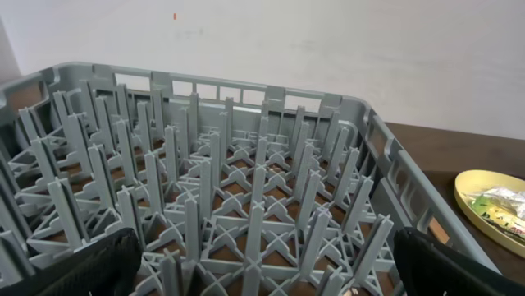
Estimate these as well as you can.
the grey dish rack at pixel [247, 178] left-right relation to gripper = Left
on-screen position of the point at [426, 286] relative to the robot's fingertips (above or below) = Below
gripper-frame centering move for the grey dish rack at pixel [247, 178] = Left by 2 centimeters, down by 13 centimeters
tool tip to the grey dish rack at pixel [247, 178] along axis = 25 centimeters
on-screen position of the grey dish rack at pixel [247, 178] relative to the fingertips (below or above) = Above
